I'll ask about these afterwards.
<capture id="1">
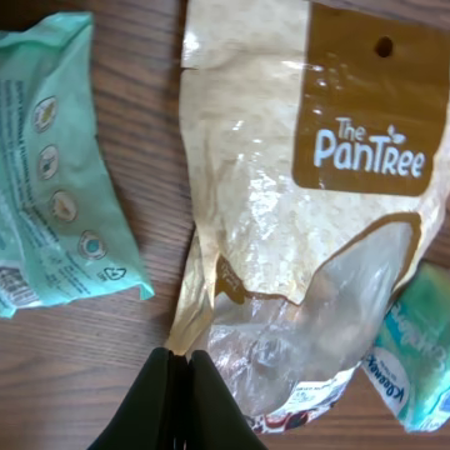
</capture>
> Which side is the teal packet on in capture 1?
right
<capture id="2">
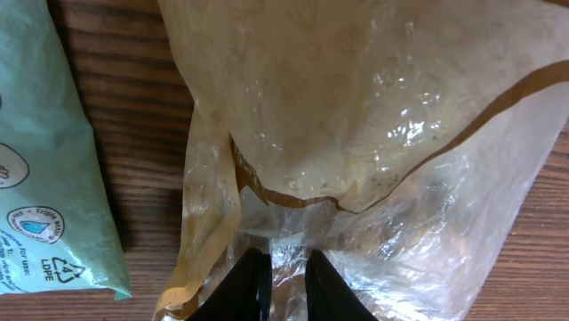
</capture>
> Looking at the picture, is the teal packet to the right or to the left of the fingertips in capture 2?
left
